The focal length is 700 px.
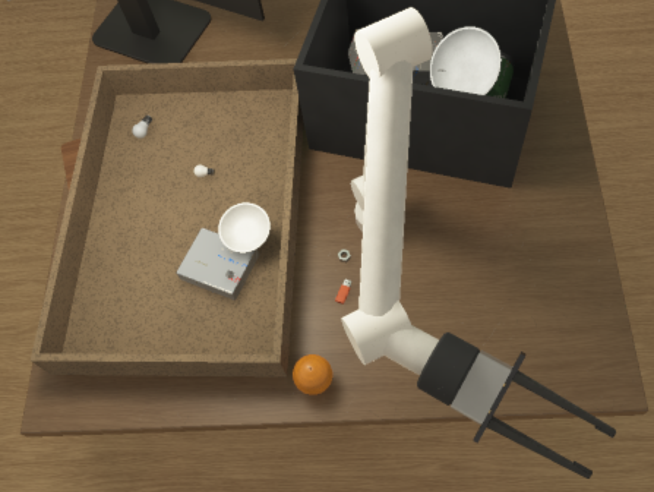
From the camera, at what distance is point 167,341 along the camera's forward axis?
46.02 inches

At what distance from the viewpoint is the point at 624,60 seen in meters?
2.270

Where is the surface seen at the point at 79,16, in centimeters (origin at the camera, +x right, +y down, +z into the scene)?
(-90.8, -84.0, 260.0)

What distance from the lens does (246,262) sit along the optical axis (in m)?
1.192

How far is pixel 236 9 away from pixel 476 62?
454 millimetres

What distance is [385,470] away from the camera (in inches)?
68.73

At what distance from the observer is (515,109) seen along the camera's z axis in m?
1.062

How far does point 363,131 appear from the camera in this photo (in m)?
1.225

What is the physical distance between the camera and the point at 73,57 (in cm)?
250.8

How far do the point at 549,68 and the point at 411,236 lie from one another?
0.455 meters

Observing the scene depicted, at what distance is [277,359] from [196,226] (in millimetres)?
336

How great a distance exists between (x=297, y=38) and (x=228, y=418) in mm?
793

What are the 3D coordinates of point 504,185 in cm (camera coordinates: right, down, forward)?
(31.5, -10.8, 124.4)

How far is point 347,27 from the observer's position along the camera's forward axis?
1.361 meters

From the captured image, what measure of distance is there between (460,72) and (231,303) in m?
0.564

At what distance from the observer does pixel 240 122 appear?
1369 mm

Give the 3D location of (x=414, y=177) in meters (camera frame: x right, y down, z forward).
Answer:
(0.160, -0.124, 1.276)
